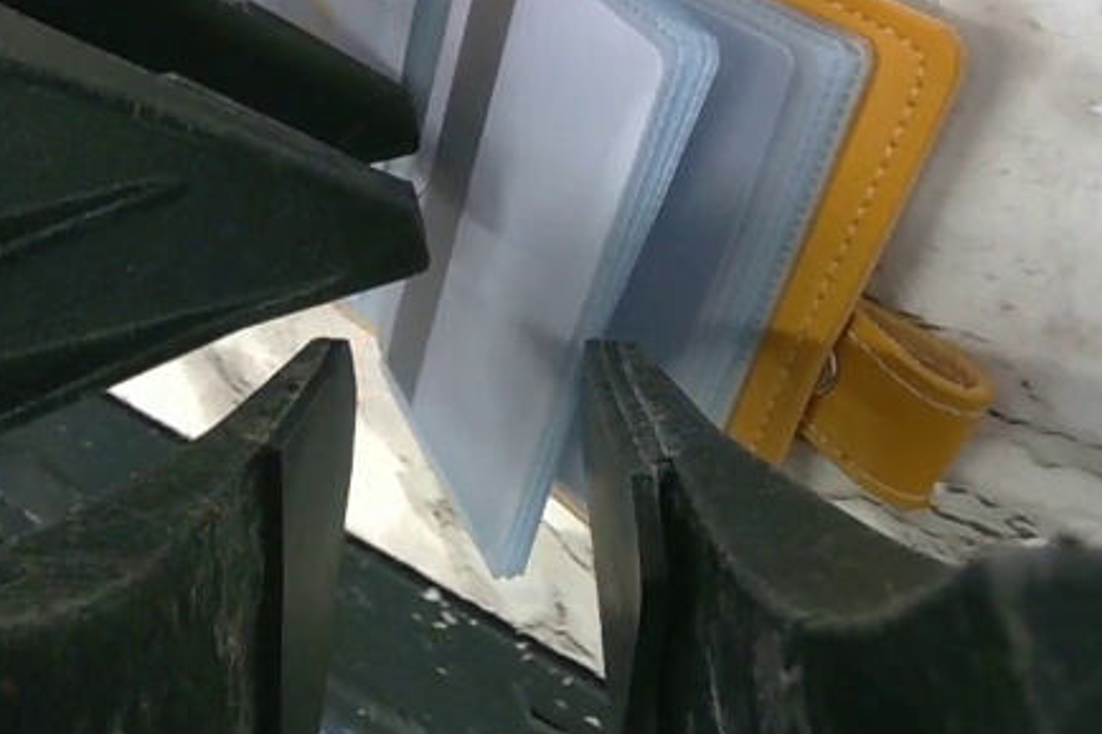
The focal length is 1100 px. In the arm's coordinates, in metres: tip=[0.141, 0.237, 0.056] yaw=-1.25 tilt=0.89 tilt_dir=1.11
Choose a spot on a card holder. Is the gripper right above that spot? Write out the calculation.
Card holder: pixel (808, 72)
Where the gripper would land: (555, 323)
Offset right in the picture ≈ 0.031 m
Offset up in the picture ≈ 0.038 m
Picture right, in the arm's axes = (cos(yaw), sin(yaw)) = (cos(-1.25), sin(-1.25)) = (0.315, -0.949)
Picture up, in the arm's axes = (-sin(yaw), cos(yaw)) = (0.949, 0.315)
Move = offset right × picture right + offset up × picture up = 0.031 × (0.315, -0.949) + 0.038 × (0.949, 0.315) = (0.046, -0.017) m
Goal = tip + move = (0.141, 0.237) + (0.046, -0.017) = (0.187, 0.220) m
Distance to move = √(0.046² + (-0.017)²) = 0.049 m
Lined up (within 0.02 m)? 0.049 ≥ 0.02, so no
